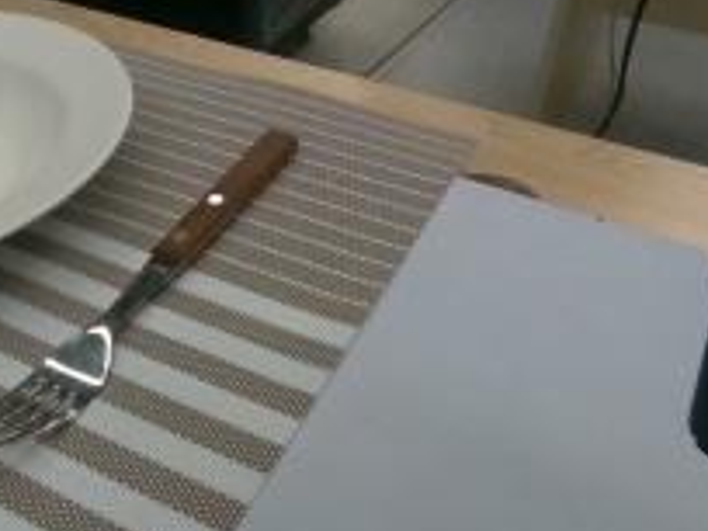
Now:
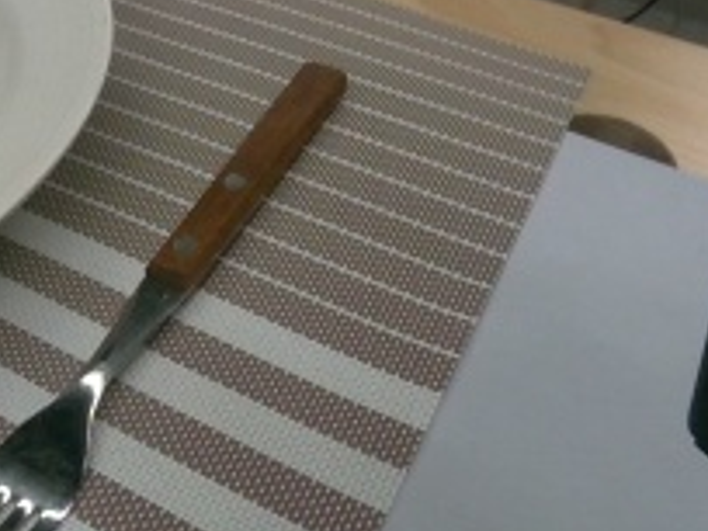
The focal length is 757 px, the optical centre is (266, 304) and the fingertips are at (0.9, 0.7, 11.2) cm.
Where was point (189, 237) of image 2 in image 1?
[181, 231]
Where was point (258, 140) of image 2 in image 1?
[231, 175]
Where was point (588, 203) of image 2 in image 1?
[471, 219]
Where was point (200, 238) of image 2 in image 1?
[189, 231]
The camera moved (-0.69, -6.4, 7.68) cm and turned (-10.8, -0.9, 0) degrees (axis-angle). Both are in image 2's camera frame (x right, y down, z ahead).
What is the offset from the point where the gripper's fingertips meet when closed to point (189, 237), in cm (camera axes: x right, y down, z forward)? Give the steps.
Match in image 1: (181, 231)
Lens distortion: small
With the camera's turn undone = (181, 231) rotated by (10.8, 0.9, 0) degrees = (190, 83)
Shift in y = 83 - 237 = -154 px
Pixels from centre = 83 - 304 = -221 px
Depth = (focal length * move down - pixels from centre * move ahead) / shift = (757 * (-6.4) - (-221) * 7.68) / (-154) = (-4844.8 - (-1697.28)) / (-154) = -3147.52 / (-154) = 20.4 cm
Right of the camera = (x - centre x) * depth / focal length = (189 - 266) * 20.4 / 757 = -2.1 cm
Down from the camera = (y - centre y) * depth / focal length = (237 - 304) * 20.4 / 757 = -1.8 cm
Offset = (right, down, depth) - fingertips = (-2.1, -1.8, 20.4) - (0.9, 0.7, 11.2) = (-3.0, -2.5, 9.2) cm
Would closing now pinch that exact spot? no
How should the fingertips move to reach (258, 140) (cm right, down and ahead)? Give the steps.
Match in image 1: (231, 175)
Lens distortion: small
With the camera's turn undone = (231, 175) rotated by (10.8, 0.9, 0) degrees = (241, 22)
Shift in y = 22 - 140 = -118 px
Pixels from centre = 22 - 304 = -282 px
Depth = (focal length * move down - pixels from centre * move ahead) / shift = (757 * (-6.4) - (-282) * 7.68) / (-118) = (-4844.8 - (-2165.76)) / (-118) = -2679.04 / (-118) = 22.7 cm
Right of the camera = (x - centre x) * depth / focal length = (258 - 266) * 22.7 / 757 = -0.2 cm
Down from the camera = (y - centre y) * depth / focal length = (140 - 304) * 22.7 / 757 = -4.9 cm
Offset = (right, down, depth) - fingertips = (-0.2, -4.9, 22.7) - (0.9, 0.7, 11.2) = (-1.1, -5.6, 11.5) cm
Would closing now pinch that exact spot? no
